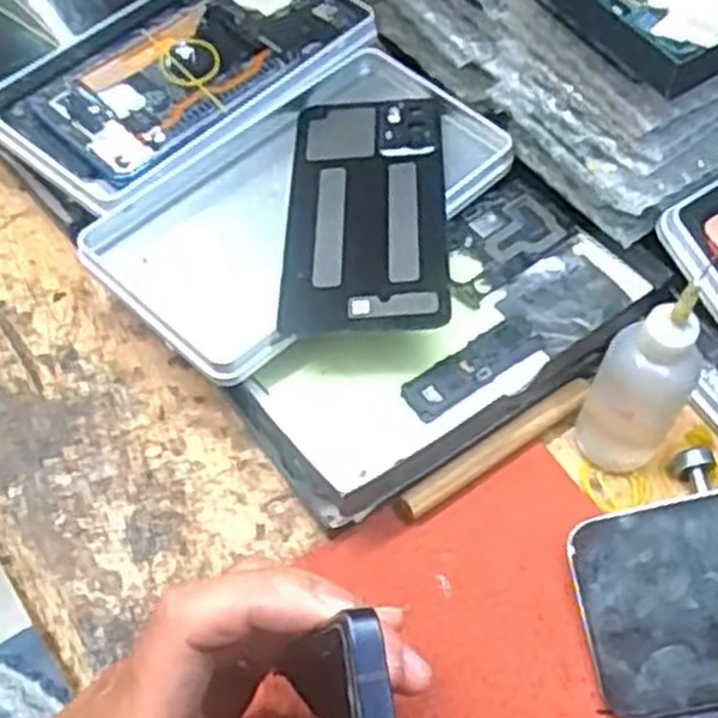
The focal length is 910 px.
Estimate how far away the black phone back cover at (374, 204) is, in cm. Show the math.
Edge pixels: (363, 103), (363, 332)
Real size ≈ 10.4 cm
Apparent size = 332 - 103 = 229 px
Depth = focal length * real size / apparent size = 910 * 10.4 / 229 = 41.3 cm
